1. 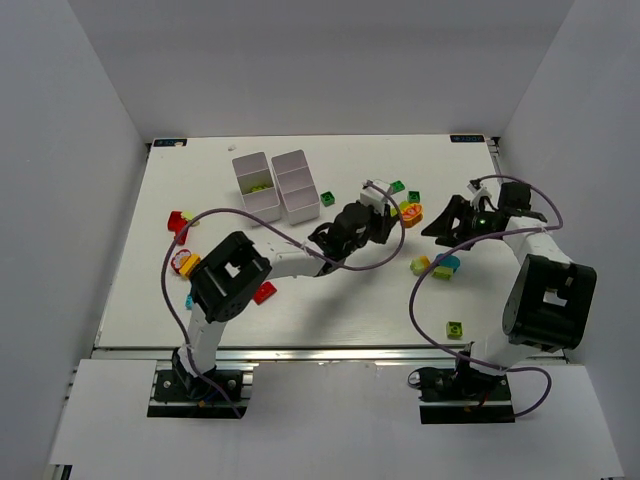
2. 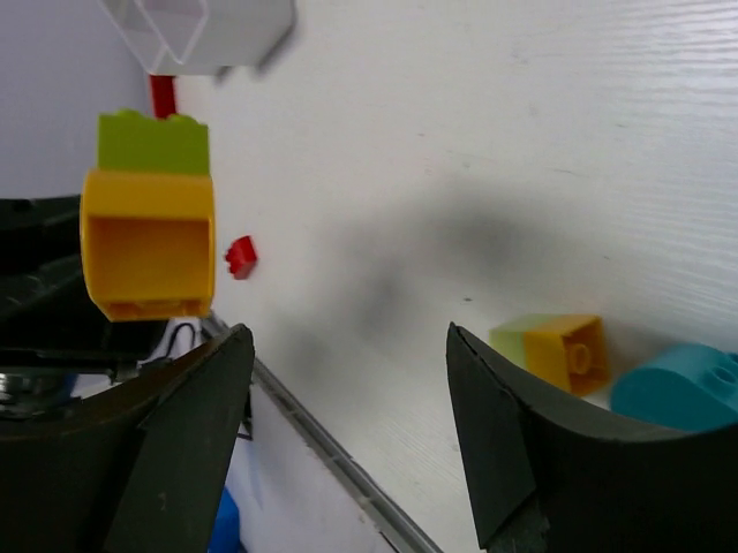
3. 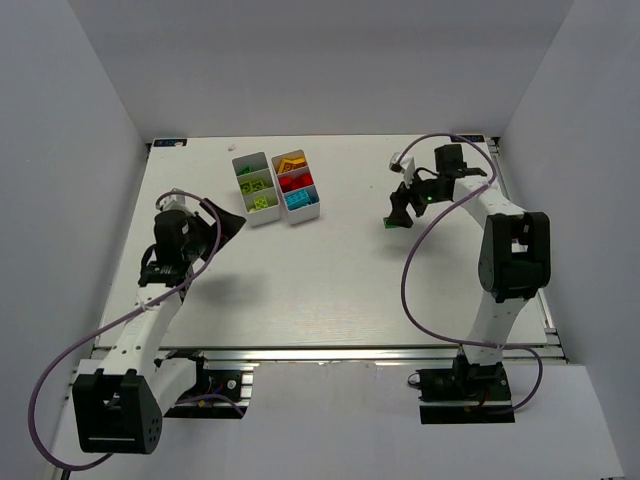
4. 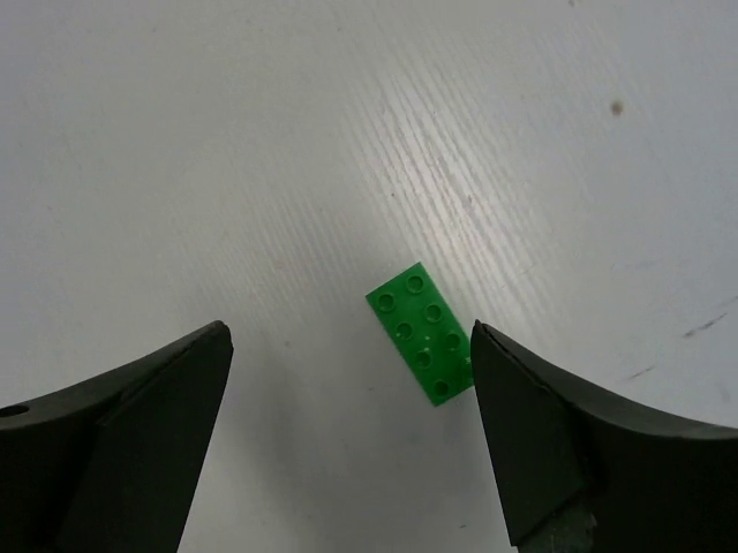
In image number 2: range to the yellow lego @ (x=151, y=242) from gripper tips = 0.066 m.
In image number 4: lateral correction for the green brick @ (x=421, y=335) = Right.
